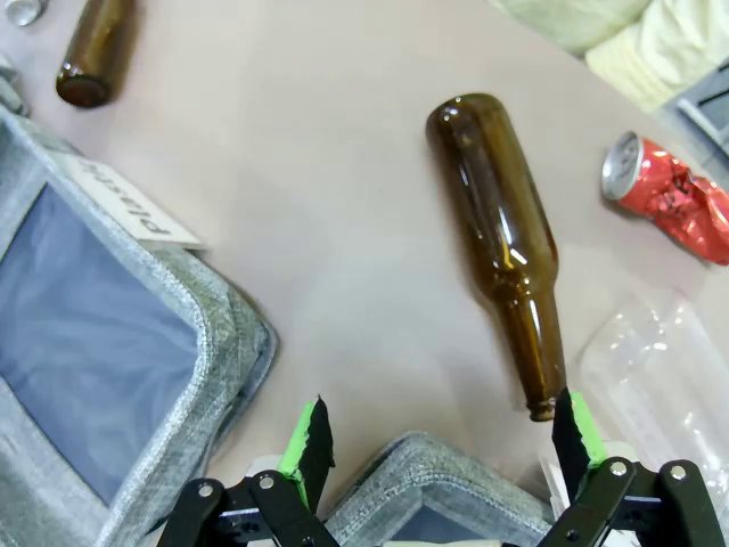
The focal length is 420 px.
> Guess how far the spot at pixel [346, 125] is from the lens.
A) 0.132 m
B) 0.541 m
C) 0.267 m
C
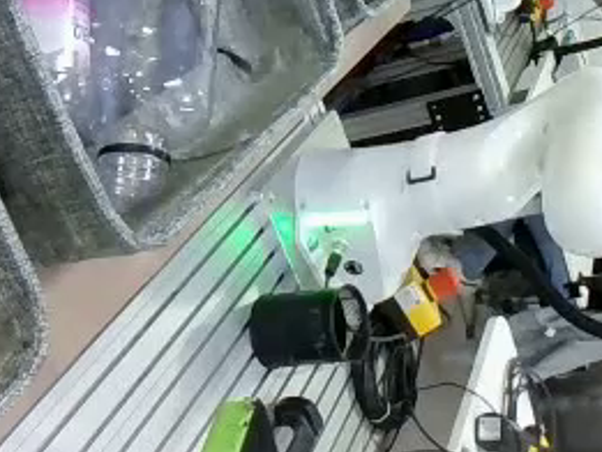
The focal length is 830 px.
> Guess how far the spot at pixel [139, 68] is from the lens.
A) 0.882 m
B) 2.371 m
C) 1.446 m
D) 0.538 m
D
